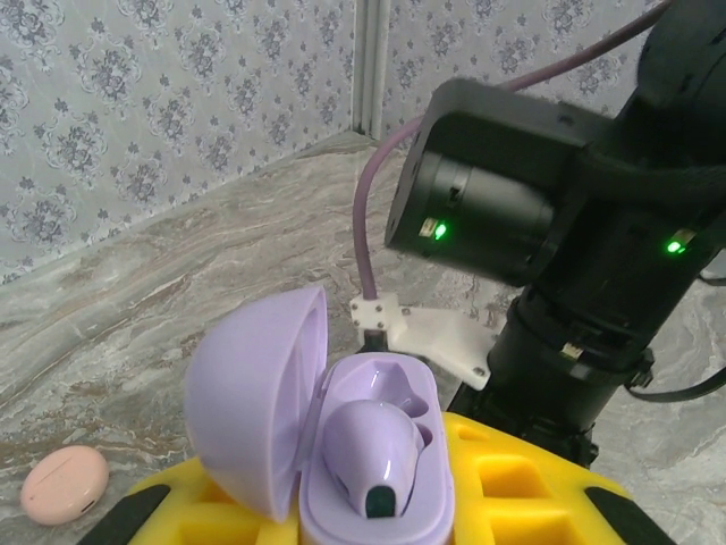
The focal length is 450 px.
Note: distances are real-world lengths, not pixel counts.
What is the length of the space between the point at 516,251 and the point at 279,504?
12.8 centimetres

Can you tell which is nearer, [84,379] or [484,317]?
[84,379]

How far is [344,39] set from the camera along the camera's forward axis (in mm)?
727

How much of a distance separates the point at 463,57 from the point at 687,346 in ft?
1.64

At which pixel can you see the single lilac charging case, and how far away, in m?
[245, 393], 0.053 m

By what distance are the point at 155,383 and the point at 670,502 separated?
1.348 ft

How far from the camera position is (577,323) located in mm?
173

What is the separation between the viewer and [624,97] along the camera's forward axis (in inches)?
22.26

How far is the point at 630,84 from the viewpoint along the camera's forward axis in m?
0.56

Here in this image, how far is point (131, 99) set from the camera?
498 millimetres

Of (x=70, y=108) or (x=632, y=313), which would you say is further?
(x=70, y=108)

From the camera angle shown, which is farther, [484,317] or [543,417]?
[484,317]

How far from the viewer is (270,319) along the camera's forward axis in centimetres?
6.3

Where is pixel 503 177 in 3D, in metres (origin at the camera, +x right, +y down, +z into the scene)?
(0.049, -0.032, 0.152)

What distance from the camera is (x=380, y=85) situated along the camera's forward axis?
79.5 cm

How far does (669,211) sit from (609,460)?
282mm

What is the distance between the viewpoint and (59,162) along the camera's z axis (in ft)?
1.53

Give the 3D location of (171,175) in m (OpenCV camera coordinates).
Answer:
(-0.247, -0.127, 0.580)
